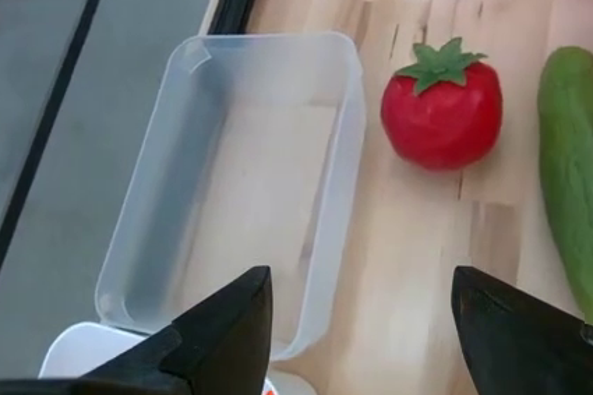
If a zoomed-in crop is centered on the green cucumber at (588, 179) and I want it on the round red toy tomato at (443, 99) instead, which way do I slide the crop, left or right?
Left

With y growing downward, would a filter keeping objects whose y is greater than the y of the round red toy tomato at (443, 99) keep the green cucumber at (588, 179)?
Yes

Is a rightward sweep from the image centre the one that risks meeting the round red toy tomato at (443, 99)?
Yes

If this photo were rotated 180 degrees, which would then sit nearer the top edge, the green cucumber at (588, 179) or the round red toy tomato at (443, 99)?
The green cucumber

